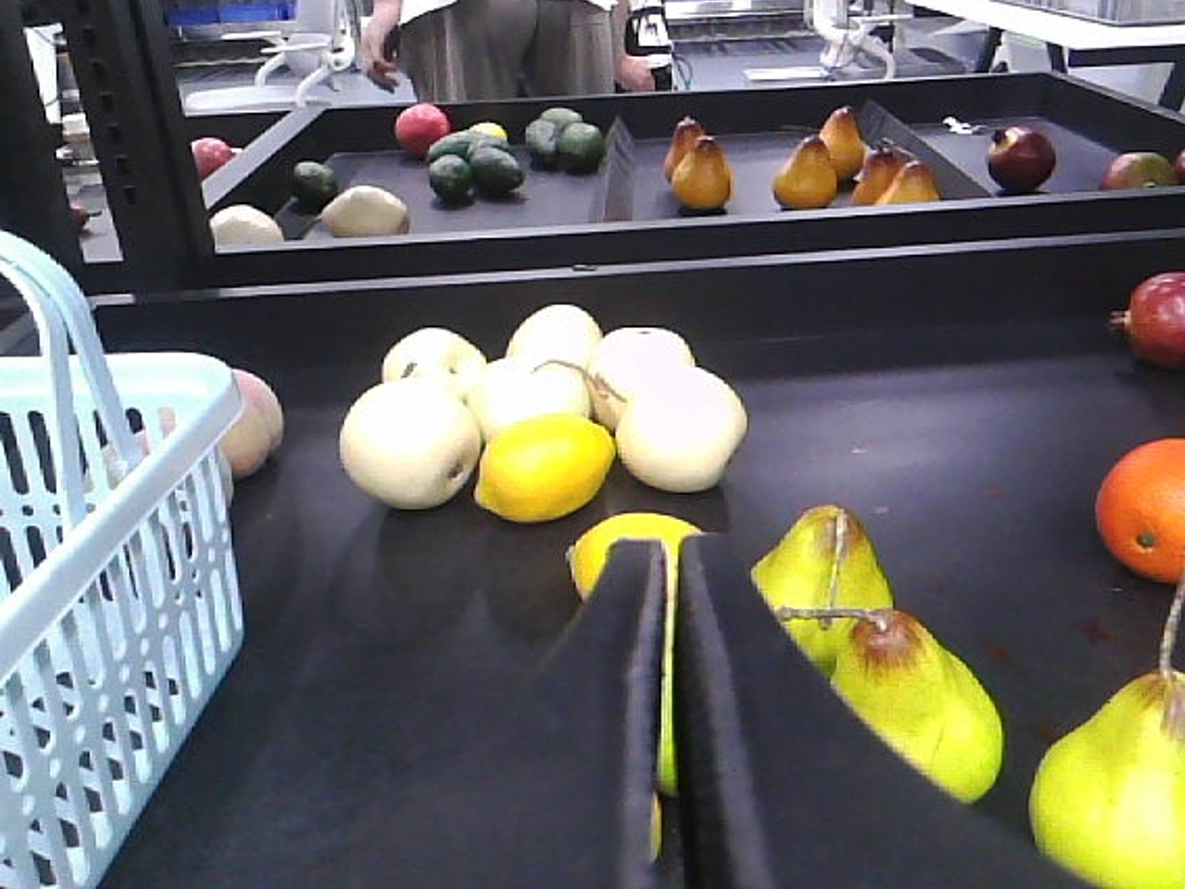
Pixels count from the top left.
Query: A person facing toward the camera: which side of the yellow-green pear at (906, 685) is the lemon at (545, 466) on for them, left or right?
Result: right
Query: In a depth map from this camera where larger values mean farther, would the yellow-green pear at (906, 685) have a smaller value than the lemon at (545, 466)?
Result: yes
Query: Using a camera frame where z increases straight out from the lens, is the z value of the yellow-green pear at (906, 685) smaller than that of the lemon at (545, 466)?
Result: yes
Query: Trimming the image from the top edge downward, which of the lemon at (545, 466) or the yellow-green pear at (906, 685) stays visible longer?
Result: the yellow-green pear
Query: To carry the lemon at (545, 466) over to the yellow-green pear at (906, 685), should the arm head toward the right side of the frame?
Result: yes
